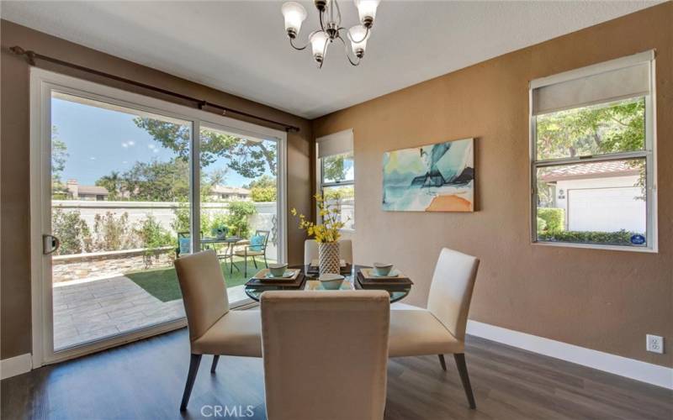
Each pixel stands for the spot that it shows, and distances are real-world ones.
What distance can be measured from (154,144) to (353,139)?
2310mm

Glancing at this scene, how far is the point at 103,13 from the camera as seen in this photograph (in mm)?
1911

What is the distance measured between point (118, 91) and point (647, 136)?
169 inches

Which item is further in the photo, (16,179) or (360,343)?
(16,179)

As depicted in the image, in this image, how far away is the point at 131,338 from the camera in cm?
252

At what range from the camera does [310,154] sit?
13.9ft

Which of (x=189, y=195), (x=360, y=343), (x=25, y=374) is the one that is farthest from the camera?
(x=189, y=195)

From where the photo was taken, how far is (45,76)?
6.97ft

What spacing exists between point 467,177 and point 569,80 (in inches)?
41.5

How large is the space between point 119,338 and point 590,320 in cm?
398

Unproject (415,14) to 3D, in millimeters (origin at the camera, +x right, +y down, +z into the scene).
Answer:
(560, -1392, 1913)

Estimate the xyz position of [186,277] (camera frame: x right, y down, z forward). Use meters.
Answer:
(-0.91, 0.41, 1.64)

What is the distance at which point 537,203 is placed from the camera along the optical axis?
2.36 m

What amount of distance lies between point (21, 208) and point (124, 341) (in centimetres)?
138

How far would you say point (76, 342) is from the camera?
7.58 ft

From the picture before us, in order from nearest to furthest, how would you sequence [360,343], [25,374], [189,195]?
[360,343]
[25,374]
[189,195]

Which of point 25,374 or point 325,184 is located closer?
point 25,374

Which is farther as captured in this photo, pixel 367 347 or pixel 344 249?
pixel 344 249

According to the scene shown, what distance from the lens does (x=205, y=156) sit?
3107 mm

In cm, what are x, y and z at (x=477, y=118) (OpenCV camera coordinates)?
(137, -90, 262)

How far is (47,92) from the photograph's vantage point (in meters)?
2.16

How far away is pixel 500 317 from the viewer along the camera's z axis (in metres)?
2.49

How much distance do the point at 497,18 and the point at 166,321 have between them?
397cm
